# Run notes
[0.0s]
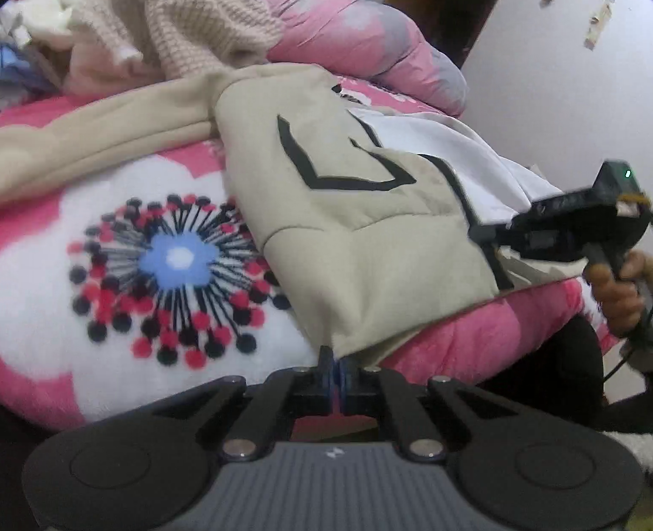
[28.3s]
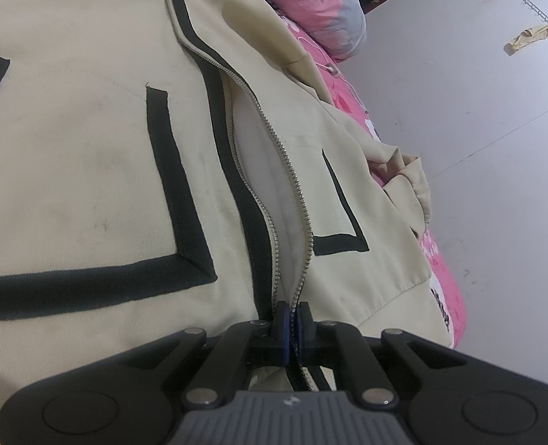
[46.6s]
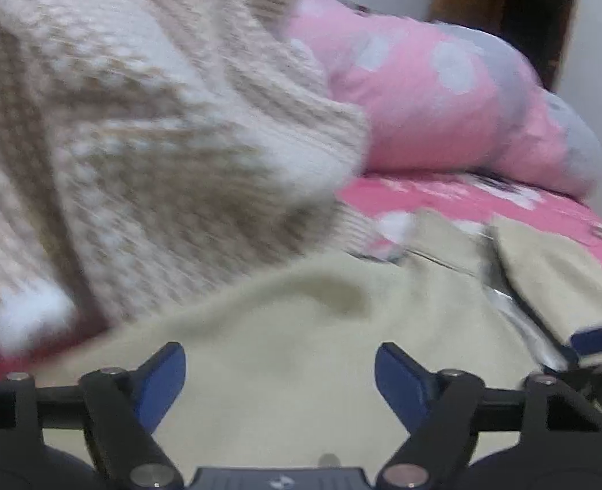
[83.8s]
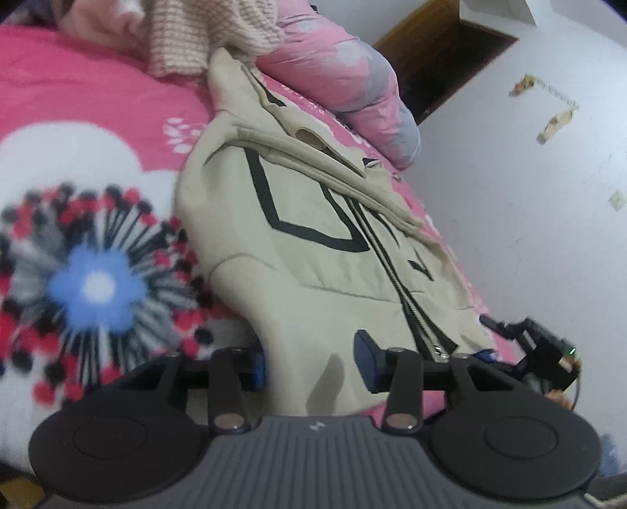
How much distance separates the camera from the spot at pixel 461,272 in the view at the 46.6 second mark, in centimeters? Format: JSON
{"value_cm": 37.3}
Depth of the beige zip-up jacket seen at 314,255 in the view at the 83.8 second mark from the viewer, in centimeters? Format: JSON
{"value_cm": 22.7}
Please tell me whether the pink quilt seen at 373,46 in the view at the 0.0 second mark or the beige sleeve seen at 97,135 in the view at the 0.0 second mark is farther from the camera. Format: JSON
{"value": "pink quilt"}
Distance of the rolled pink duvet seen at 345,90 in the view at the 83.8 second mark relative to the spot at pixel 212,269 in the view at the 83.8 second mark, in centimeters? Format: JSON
{"value_cm": 78.4}
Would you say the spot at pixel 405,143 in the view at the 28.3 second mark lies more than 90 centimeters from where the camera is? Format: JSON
{"value": true}
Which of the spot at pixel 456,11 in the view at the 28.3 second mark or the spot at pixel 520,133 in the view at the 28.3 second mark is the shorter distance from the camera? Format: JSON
{"value": "spot at pixel 520,133 in the view at the 28.3 second mark"}
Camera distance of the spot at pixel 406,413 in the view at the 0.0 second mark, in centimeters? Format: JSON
{"value_cm": 7.0}
